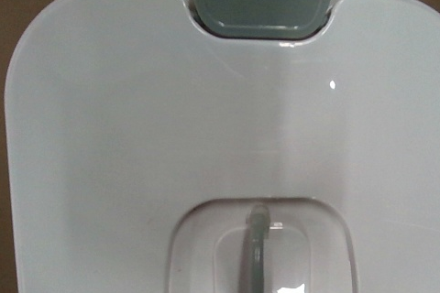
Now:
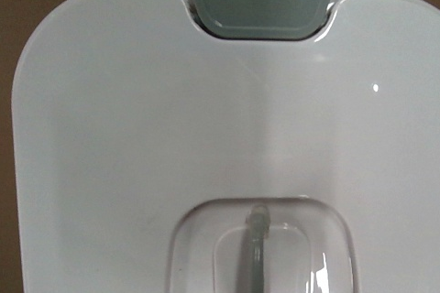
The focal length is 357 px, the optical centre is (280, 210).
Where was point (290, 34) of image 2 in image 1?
moved
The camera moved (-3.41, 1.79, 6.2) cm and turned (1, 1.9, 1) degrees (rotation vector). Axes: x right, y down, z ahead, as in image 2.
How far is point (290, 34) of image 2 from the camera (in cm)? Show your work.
Same point in image 1: it moved, so can't triangulate
Depth ~ 16.5 cm
